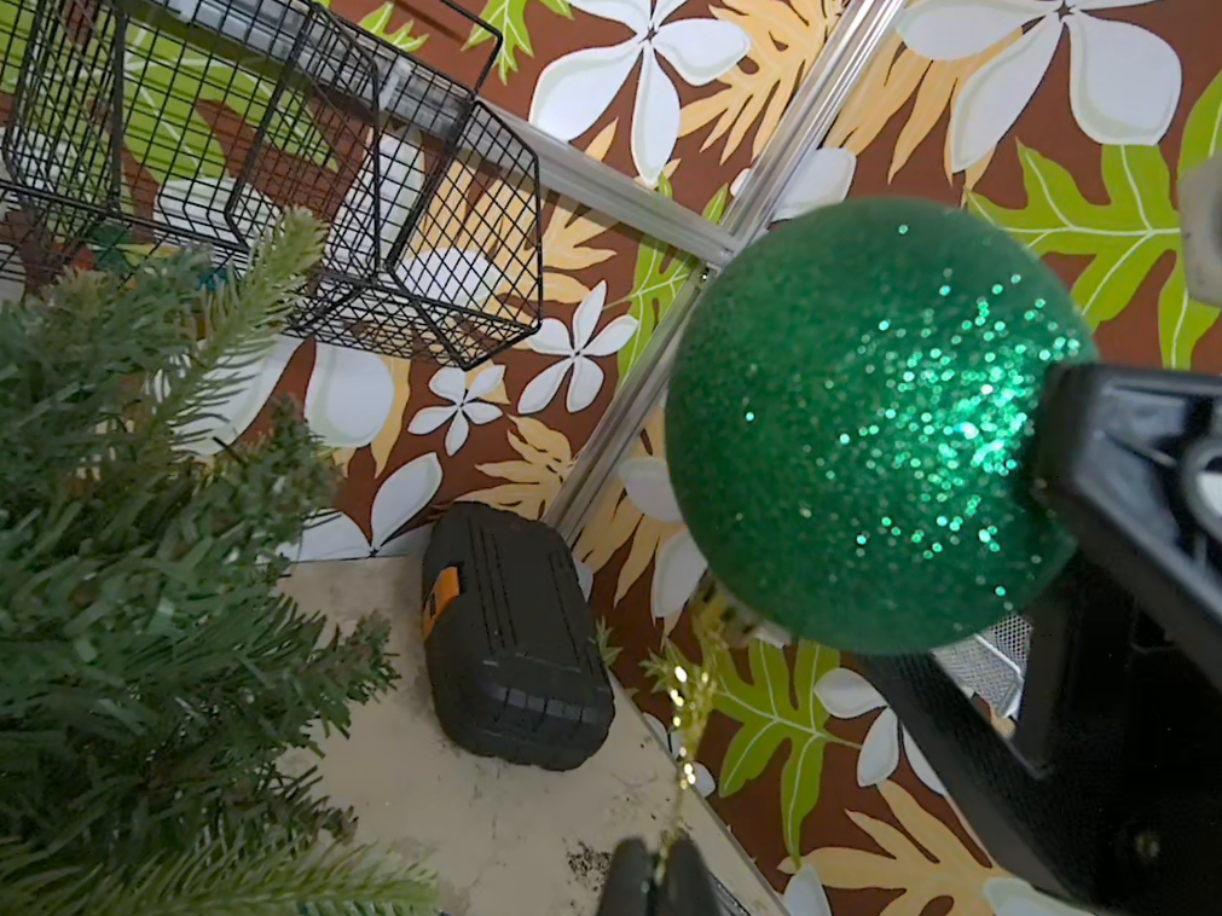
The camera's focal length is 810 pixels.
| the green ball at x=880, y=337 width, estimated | 4.2 cm |
